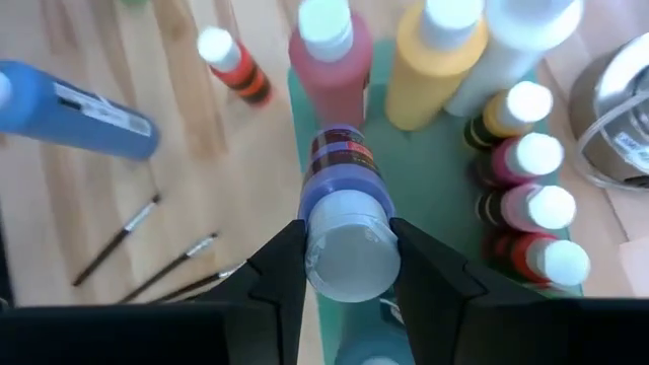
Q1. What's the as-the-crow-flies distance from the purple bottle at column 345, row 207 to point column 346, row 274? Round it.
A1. They're about 0.02 meters apart.

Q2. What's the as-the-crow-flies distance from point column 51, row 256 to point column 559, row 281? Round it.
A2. They're about 0.46 meters apart.

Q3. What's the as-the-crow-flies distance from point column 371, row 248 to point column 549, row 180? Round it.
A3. They're about 0.18 meters apart.

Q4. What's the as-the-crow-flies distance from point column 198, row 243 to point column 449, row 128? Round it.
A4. They're about 0.27 meters apart.

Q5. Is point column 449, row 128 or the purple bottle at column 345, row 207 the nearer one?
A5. The purple bottle at column 345, row 207 is in front.

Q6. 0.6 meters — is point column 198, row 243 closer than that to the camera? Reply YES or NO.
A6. YES

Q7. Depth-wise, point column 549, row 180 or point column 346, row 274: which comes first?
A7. Going with point column 346, row 274.

